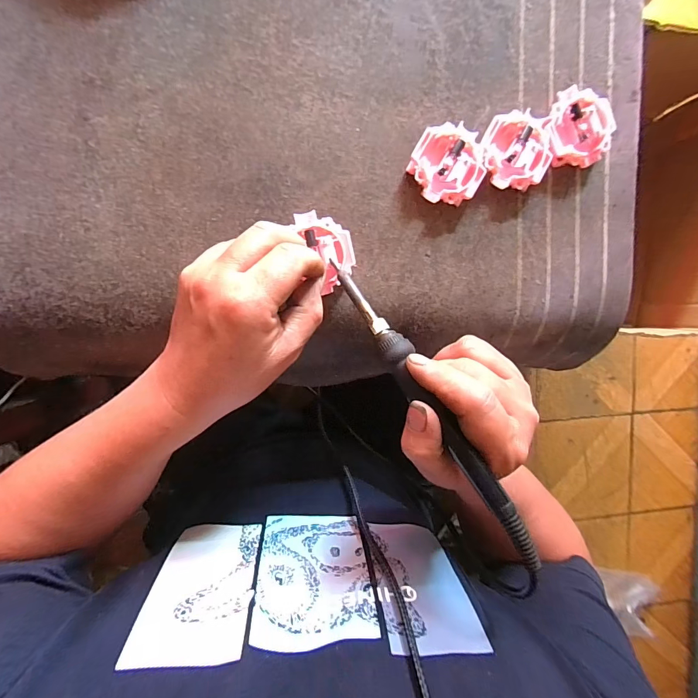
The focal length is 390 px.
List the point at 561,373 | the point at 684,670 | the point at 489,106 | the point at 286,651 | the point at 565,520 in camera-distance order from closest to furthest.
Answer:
the point at 286,651 → the point at 489,106 → the point at 565,520 → the point at 561,373 → the point at 684,670

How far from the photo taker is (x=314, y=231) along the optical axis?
0.26 m

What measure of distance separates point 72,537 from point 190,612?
105 mm

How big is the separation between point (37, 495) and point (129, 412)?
8.7 cm

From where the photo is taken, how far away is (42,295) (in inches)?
10.04

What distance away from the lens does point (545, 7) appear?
0.29 meters

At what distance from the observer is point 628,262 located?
317 millimetres

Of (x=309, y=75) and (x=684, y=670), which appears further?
(x=684, y=670)

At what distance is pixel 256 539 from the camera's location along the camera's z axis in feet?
1.00

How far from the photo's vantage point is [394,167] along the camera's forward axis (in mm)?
281

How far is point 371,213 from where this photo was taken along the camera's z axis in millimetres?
282

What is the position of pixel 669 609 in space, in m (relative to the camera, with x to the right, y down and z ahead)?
(1.009, 0.823, 1.214)

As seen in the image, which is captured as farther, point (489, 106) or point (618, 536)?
point (618, 536)

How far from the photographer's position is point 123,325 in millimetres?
268

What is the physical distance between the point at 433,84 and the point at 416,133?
0.122 ft

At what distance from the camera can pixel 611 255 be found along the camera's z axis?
1.022 feet

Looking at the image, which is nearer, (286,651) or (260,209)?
(286,651)

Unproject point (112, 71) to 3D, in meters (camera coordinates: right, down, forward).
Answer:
(-0.153, -0.180, 0.249)

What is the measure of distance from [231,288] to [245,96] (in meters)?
0.15

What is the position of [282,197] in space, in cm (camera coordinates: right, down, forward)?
(-4.7, -10.7, 27.1)

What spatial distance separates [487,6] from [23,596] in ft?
1.66

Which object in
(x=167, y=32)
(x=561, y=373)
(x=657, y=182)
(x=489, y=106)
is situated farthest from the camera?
(x=561, y=373)

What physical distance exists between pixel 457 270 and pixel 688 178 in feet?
2.13
